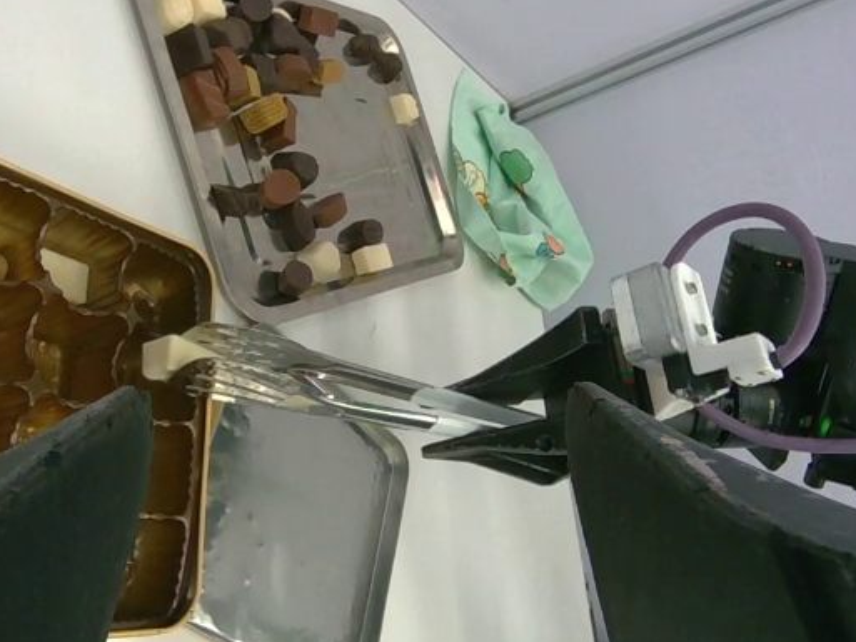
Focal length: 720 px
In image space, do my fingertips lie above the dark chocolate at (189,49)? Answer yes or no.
No
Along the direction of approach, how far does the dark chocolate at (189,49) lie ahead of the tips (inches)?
13.2 in
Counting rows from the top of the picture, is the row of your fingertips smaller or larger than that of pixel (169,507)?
Smaller
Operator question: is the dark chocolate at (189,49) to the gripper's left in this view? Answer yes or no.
Yes
